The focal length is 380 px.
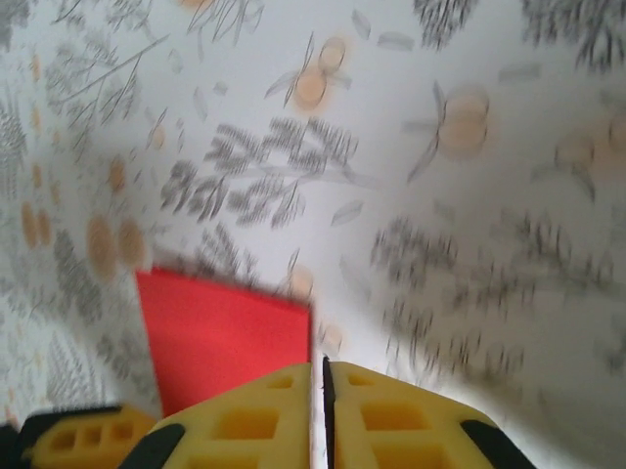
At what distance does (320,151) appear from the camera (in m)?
0.113

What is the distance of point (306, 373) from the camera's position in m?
0.082

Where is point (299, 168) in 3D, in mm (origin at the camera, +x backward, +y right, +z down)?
(-118, -5, -20)

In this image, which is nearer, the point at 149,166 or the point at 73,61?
the point at 149,166

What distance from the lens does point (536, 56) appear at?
0.075 metres

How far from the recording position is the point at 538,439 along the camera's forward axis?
0.084m

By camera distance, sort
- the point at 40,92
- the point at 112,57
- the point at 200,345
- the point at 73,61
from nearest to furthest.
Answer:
the point at 200,345
the point at 112,57
the point at 73,61
the point at 40,92

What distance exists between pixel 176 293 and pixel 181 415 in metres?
0.113

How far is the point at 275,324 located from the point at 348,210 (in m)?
0.051

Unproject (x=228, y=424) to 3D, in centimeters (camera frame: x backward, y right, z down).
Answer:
(-6.8, -1.6, 3.4)

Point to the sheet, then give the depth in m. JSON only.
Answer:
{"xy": [219, 332], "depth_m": 0.154}

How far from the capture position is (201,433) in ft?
0.200

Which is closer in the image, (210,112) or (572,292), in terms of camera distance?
(572,292)

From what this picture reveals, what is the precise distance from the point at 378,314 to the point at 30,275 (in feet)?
1.168

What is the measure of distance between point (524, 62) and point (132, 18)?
16.9 centimetres

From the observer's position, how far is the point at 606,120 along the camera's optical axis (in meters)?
0.069

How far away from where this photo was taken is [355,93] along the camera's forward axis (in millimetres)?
102

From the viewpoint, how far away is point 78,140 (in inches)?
8.99
